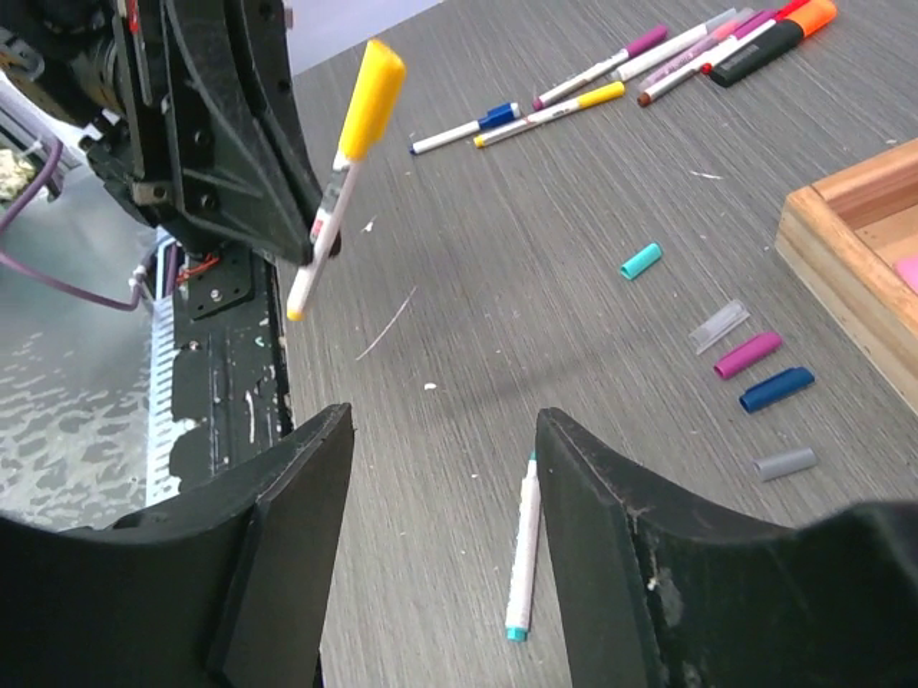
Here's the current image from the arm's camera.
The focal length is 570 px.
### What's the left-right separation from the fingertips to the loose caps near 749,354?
18.8 cm right or so.

